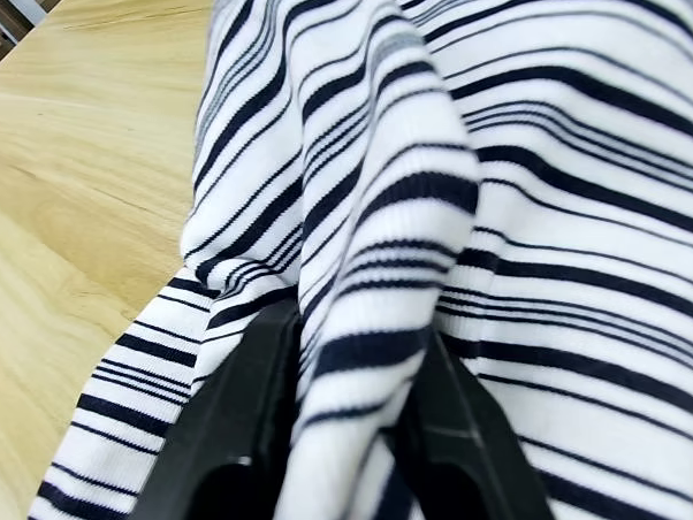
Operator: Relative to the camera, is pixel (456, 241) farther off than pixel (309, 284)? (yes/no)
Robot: No
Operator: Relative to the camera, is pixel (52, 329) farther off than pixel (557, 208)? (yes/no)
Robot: Yes
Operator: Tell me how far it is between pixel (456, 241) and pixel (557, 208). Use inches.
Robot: 1.5 in
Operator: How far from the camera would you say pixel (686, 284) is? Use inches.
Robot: 3.0 in
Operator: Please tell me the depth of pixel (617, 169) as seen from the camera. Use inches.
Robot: 3.2 in
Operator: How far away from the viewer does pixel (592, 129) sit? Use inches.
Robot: 3.3 in
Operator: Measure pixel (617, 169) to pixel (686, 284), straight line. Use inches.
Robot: 1.2 in
